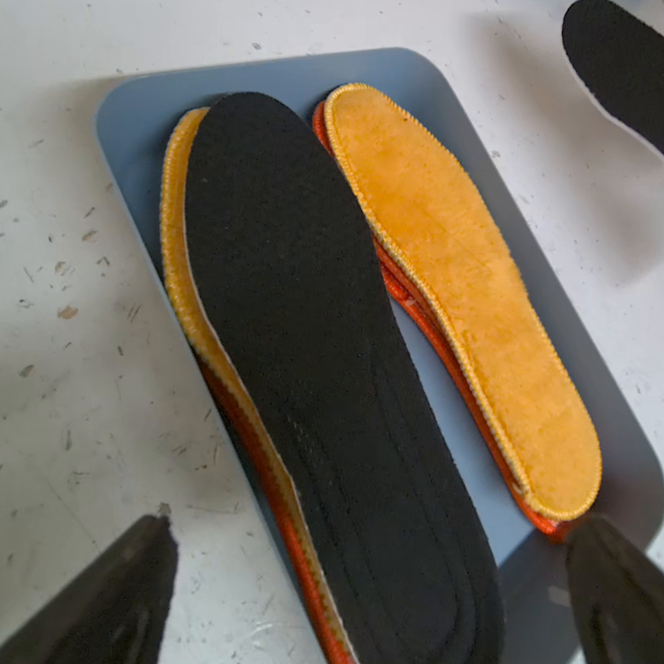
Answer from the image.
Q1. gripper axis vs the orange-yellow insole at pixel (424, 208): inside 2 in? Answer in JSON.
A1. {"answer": true}

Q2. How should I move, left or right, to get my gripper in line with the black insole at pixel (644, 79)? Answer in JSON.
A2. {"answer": "right"}

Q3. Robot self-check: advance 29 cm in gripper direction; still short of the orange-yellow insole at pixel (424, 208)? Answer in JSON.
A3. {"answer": false}

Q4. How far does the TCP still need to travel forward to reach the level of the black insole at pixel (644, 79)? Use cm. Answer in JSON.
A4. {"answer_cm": 26.4}

